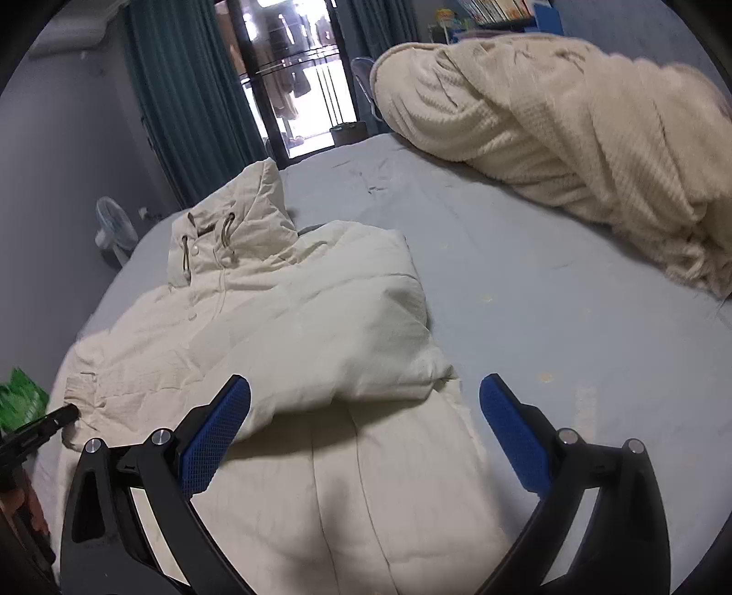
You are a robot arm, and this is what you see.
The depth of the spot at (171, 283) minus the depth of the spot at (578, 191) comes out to 6 cm.
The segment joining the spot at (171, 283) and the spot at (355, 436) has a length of 42 cm.
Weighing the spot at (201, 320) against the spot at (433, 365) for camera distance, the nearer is the spot at (433, 365).
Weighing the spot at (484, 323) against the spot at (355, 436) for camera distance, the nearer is the spot at (355, 436).
